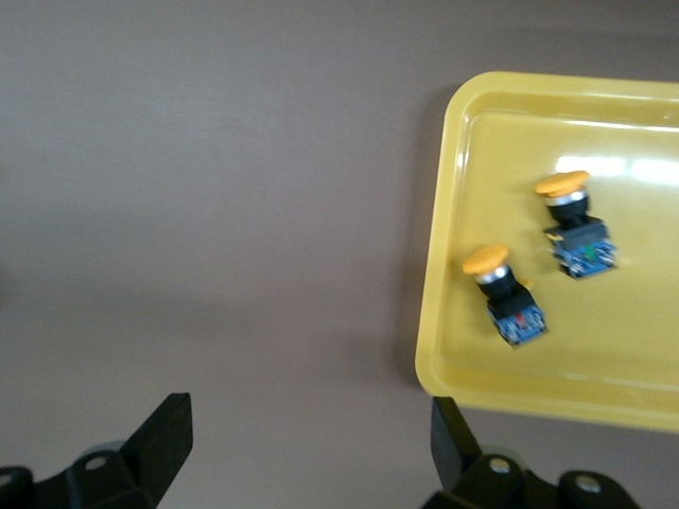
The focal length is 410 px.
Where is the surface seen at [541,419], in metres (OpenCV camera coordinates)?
(0.178, 0.146, 0.364)

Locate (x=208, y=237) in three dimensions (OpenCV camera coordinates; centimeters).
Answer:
(-11.8, -1.7, 36.2)

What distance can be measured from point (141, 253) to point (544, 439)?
0.400m

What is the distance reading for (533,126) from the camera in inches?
12.81

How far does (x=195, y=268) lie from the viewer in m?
0.367

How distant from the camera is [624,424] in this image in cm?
33.8

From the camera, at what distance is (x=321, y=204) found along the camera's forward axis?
1.146 ft

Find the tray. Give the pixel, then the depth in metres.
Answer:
[445,244], 0.316 metres

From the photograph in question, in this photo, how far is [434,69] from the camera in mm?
325

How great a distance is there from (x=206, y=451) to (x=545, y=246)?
0.365m

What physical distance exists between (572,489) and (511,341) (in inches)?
9.78

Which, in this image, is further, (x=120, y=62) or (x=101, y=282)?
(x=101, y=282)

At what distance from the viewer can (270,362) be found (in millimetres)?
376

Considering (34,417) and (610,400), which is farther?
(34,417)

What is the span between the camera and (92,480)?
0.325 ft

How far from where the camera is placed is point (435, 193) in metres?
0.341

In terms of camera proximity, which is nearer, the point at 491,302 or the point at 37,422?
the point at 491,302

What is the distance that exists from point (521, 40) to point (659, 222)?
0.184 meters
